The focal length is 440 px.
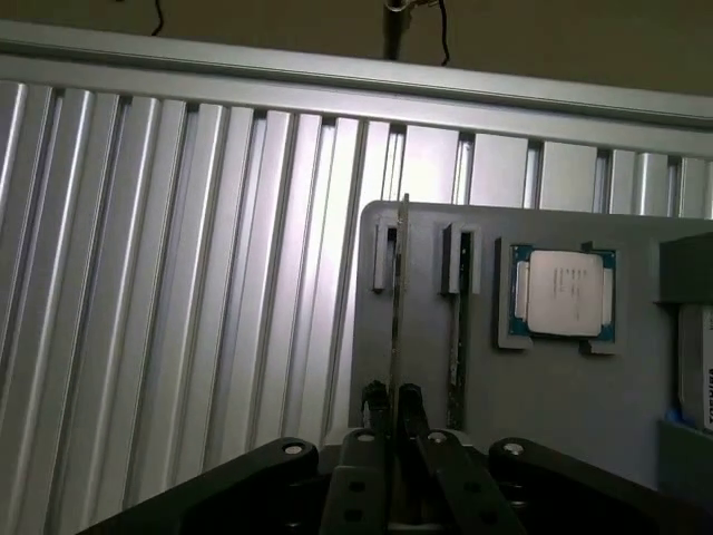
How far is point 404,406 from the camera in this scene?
137mm

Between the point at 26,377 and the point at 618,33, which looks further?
the point at 618,33

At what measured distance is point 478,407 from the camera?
225 mm

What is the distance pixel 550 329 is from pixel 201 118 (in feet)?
0.732

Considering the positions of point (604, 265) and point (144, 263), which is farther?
point (144, 263)

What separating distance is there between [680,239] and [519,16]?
1.074 m

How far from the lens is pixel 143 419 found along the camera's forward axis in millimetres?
238

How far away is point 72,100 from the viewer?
255 mm

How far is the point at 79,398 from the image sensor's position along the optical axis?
0.240 meters

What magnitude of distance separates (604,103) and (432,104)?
0.327 feet

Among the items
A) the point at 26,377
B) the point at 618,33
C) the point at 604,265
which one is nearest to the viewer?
the point at 604,265

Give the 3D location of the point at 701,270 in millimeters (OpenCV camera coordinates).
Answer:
(160, -1, 201)

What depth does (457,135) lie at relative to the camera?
251 mm

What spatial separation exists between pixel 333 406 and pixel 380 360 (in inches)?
1.52

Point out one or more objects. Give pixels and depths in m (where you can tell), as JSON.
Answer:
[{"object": "processor", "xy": [563, 293], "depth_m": 0.217}, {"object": "ram", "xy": [398, 279]}]

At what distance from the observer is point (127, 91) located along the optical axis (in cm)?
25.5

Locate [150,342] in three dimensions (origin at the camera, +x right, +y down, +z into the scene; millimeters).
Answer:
(-114, 39, 244)

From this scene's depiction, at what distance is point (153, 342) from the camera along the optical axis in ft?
0.800
